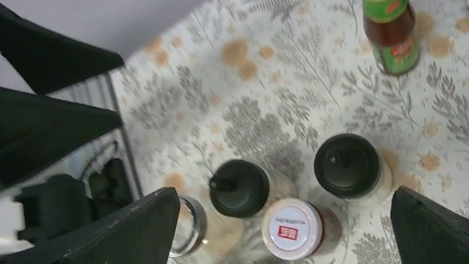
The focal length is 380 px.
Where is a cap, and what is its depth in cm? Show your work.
Position in the image: (239, 181)
Opposite edges: (210, 188), (269, 188)
Apparent span = 269 - 210 = 59 px
Real span ≈ 6.1 cm
Depth = focal length × real span / apparent span = 380 × 6.1 / 59 = 39.3 cm
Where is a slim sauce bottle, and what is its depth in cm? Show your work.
Position in the image: (387, 9)
Opposite edges: (364, 13), (410, 6)
Apparent span = √((410 - 364)² + (13 - 6)²) = 47 px
Real span ≈ 4.4 cm
Depth = focal length × real span / apparent span = 380 × 4.4 / 47 = 35.6 cm
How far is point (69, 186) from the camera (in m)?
0.475
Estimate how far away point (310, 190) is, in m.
0.478
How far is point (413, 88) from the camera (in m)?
0.457
